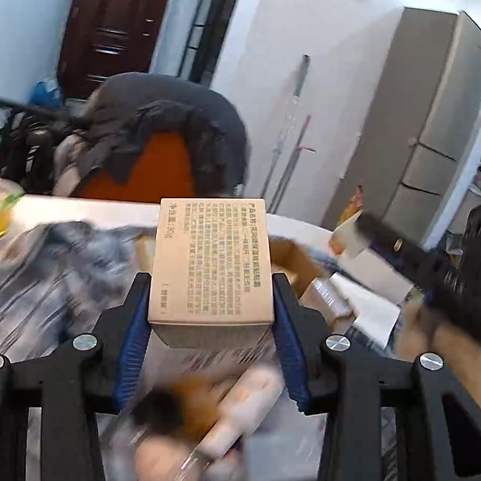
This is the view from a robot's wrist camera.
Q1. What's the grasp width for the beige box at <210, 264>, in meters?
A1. 0.042 m

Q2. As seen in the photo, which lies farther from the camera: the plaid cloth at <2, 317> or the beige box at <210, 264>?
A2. the plaid cloth

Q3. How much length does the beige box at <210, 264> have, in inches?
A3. 2.5 in

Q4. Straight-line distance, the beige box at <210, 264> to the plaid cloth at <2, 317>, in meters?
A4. 0.277 m

